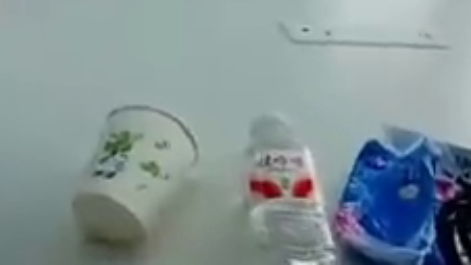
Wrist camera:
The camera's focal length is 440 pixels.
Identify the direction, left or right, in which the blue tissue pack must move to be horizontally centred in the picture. left
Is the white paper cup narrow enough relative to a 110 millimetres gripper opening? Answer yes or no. yes
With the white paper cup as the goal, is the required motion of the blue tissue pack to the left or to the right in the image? left
